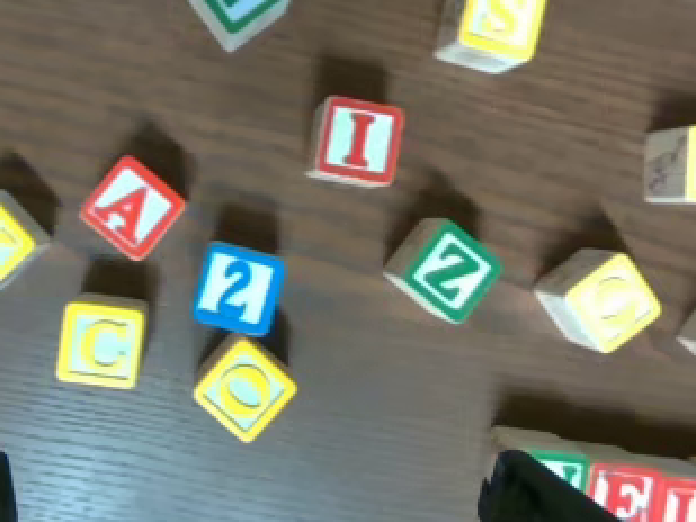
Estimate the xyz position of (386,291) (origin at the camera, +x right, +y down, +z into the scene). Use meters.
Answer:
(0.015, 0.013, 0.316)

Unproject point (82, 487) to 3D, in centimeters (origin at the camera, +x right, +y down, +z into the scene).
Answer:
(-11.1, 9.5, 29.6)

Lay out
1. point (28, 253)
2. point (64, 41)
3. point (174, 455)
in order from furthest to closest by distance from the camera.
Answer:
point (174, 455) > point (64, 41) > point (28, 253)

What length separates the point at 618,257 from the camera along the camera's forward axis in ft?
0.99

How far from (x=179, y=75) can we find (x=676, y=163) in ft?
0.67

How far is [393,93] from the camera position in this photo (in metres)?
0.31

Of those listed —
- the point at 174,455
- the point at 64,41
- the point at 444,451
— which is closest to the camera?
the point at 64,41

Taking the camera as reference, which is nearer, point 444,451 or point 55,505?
point 55,505

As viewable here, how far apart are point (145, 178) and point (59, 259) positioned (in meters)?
0.06

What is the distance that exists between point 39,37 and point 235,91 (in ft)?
0.27

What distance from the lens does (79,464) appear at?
29.5 centimetres

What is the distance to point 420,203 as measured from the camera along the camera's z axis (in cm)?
31.6

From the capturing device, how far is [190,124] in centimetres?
29.5

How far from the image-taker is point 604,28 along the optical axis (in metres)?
0.33

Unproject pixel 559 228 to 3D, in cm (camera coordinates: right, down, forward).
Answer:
(8.9, -1.4, 32.9)

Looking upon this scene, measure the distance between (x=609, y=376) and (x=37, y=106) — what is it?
0.884 ft

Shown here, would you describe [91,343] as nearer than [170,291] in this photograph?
Yes

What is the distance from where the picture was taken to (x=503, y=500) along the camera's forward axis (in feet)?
0.31

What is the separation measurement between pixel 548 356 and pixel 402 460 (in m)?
0.08

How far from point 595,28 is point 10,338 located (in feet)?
0.92

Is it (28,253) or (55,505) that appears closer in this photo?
(28,253)

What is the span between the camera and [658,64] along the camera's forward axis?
0.33 m

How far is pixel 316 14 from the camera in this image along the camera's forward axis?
0.30 metres
